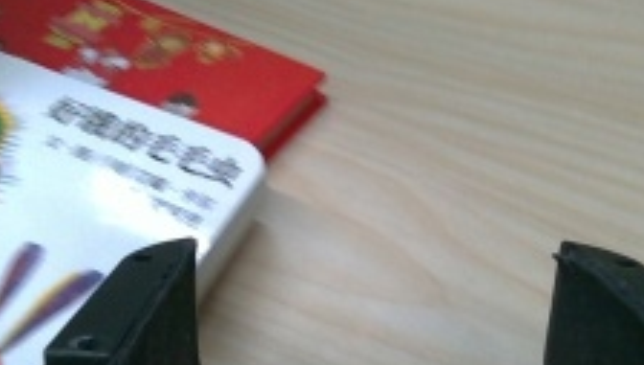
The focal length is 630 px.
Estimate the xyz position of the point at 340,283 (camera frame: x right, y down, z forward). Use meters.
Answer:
(0.004, 0.024, 0.147)

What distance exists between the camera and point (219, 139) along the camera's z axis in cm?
14.6

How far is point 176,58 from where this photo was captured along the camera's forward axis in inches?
7.27

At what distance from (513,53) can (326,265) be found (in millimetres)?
103

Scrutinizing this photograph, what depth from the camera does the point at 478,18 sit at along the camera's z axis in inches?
8.63

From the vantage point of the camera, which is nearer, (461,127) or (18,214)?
(18,214)

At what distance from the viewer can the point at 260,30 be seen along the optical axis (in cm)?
21.4

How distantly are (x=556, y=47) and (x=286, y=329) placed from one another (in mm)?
134

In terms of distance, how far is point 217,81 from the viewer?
178 millimetres

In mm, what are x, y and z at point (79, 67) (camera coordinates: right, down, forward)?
(-70, -33, 182)

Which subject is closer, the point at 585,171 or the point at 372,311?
the point at 372,311

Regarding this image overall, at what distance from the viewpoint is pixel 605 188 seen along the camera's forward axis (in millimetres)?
167

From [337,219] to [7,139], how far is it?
0.080m

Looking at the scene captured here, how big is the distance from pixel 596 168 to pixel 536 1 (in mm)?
81

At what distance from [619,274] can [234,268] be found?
0.296ft

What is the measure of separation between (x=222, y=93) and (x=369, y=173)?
0.046 metres

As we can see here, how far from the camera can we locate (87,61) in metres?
0.184

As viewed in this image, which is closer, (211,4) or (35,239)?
(35,239)

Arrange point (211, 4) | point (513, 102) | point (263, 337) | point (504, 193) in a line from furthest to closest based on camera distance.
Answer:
point (211, 4), point (513, 102), point (504, 193), point (263, 337)

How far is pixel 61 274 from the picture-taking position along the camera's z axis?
12.0cm

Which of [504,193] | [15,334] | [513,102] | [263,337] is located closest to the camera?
[15,334]

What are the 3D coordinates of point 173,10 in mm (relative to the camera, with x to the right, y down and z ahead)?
(-52, -60, 223)

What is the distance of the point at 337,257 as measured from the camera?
0.497 feet
